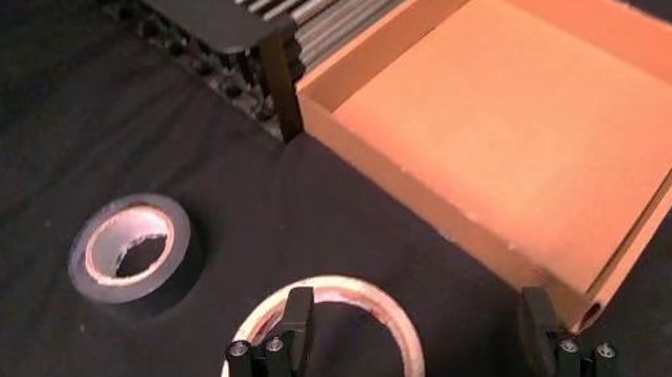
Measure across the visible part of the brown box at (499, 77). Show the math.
Physical size: about 20.3 cm
Edge pixels: (401, 5), (671, 204)
Size in the image = sqrt((671 - 401)^2 + (204 - 5)^2) = 335 px
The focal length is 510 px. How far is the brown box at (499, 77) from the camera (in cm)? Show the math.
Depth = focal length * physical size / size in the image = 510 * 20.3 / 335 = 30.9 cm
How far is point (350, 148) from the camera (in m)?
0.297
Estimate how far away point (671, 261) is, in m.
0.274
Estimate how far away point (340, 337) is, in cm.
25.0
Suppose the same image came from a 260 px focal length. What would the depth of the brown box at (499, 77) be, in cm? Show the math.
Depth = focal length * physical size / size in the image = 260 * 20.3 / 335 = 15.8 cm
